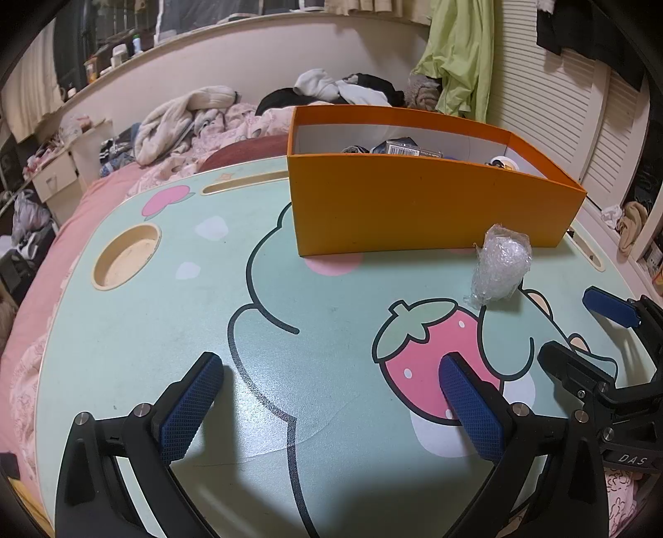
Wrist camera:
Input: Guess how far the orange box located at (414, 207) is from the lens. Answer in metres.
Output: Approximately 0.139m.
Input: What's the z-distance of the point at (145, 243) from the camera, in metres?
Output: 0.182m.
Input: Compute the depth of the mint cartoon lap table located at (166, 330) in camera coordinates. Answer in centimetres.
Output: Maybe 12.4cm.
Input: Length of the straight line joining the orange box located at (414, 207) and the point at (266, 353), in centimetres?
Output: Close to 11.5cm.
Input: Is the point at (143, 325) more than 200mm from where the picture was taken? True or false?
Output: False.
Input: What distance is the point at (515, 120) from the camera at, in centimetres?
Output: 63.5cm.
